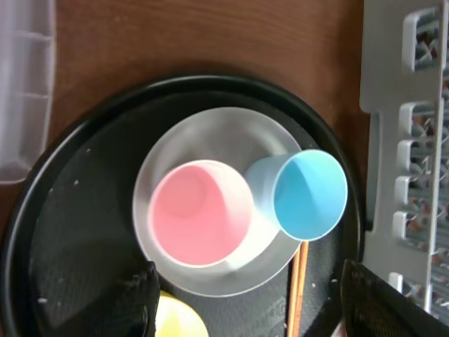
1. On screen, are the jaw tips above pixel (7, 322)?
yes
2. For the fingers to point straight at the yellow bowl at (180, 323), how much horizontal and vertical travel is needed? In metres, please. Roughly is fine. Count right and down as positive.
-0.06, +0.16
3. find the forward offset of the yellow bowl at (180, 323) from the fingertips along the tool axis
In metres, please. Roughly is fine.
0.10
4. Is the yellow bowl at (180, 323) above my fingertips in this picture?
no
